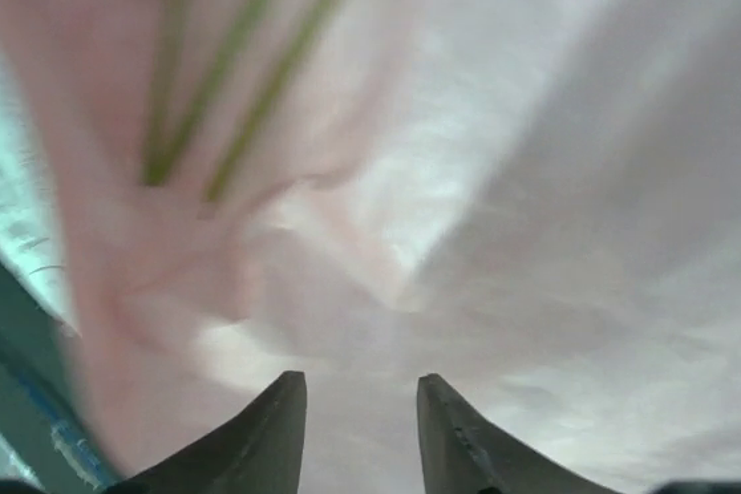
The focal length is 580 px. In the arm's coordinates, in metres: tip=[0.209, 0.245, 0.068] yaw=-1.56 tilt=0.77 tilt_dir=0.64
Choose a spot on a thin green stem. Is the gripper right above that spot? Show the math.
Thin green stem: pixel (223, 178)
Where the gripper would land: (454, 319)
Offset right in the picture ≈ -0.102 m
Offset up in the picture ≈ 0.047 m
Picture right, in the arm's axes = (cos(yaw), sin(yaw)) = (cos(-1.56), sin(-1.56)) = (0.011, -1.000)
Picture up, in the arm's axes = (-sin(yaw), cos(yaw)) = (1.000, 0.011)
Move = offset right × picture right + offset up × picture up = -0.102 × (0.011, -1.000) + 0.047 × (1.000, 0.011) = (0.046, 0.103) m
Target = tip + move = (0.209, 0.245) + (0.046, 0.103) = (0.255, 0.348) m
Distance to move = √(0.046² + 0.103²) = 0.113 m
Lined up (within 0.02 m)? 0.113 ≥ 0.02, so no
